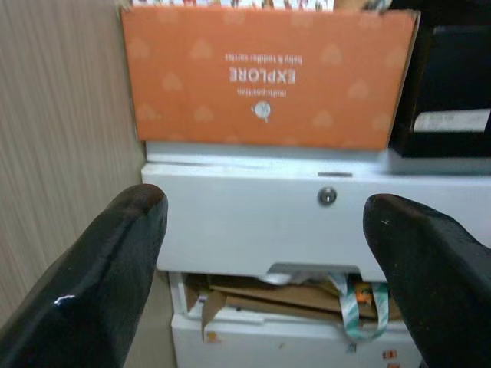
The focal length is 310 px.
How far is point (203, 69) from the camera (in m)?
0.316
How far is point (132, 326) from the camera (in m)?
0.074
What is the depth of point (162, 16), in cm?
29.9
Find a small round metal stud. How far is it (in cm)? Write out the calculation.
Location: (327, 196)
Edge pixels: (317, 196), (336, 196)
Span in the image = 336 - 317 = 19 px
Actual span ~ 2.2 cm
Distance = focal length * actual span / span in the image = 310 * 2.2 / 19 = 35.9 cm
